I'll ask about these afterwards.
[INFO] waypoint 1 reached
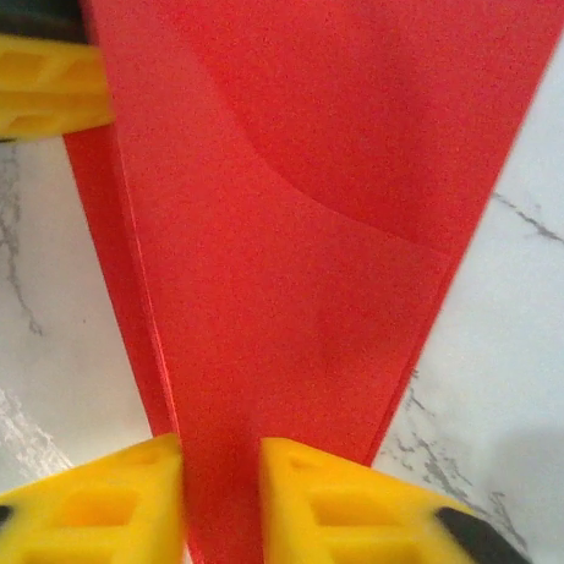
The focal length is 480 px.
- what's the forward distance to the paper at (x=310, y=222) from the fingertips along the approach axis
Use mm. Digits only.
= 27
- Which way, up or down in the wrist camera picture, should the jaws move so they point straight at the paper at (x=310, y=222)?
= up
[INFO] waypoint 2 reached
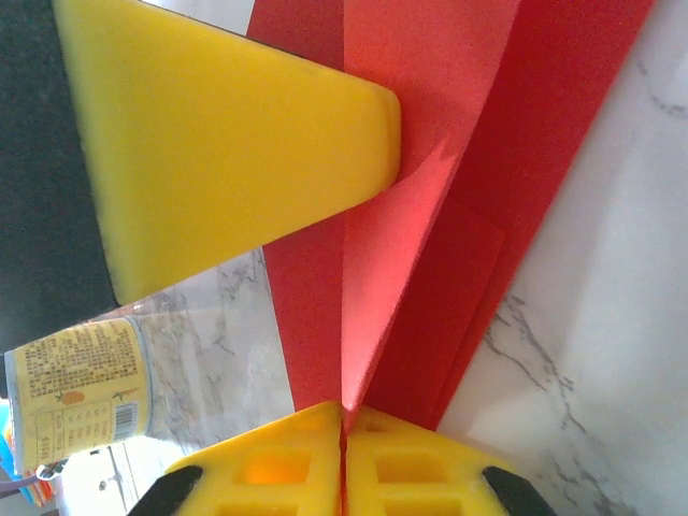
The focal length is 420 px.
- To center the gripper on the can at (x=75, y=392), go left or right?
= left
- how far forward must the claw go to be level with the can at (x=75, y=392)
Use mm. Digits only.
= 98
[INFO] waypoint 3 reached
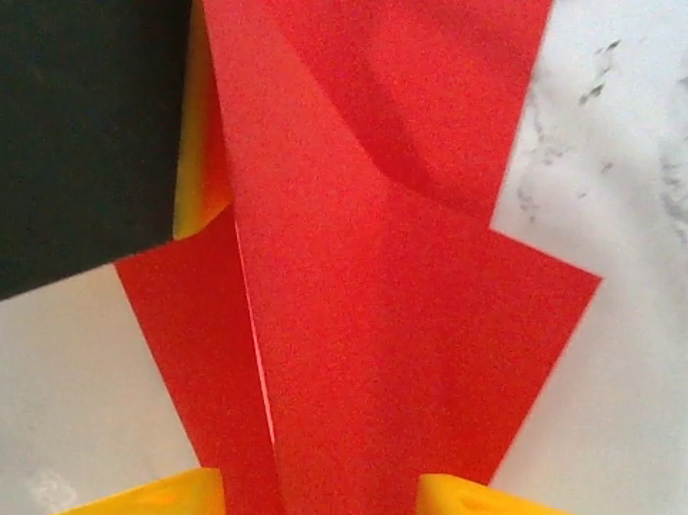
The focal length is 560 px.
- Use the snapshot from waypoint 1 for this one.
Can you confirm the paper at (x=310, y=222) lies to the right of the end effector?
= yes
